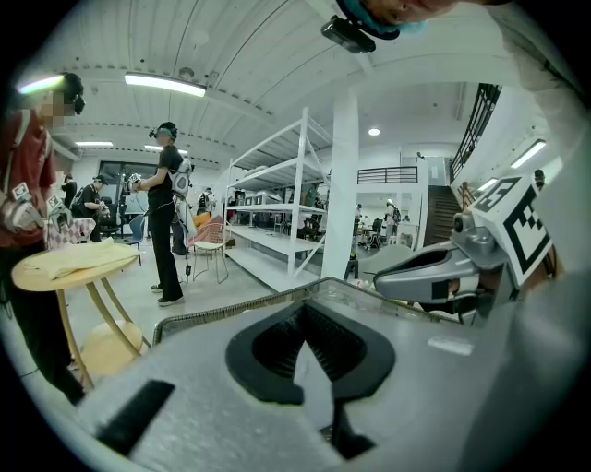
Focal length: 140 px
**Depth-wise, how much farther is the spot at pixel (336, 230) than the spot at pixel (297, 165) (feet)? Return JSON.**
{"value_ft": 0.9}

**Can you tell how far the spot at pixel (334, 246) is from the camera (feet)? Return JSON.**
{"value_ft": 4.8}

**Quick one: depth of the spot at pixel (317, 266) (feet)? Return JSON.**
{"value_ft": 6.0}

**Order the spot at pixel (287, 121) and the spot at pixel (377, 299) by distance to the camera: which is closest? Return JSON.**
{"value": "spot at pixel (377, 299)"}

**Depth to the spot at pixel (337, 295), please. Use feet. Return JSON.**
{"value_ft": 1.6}

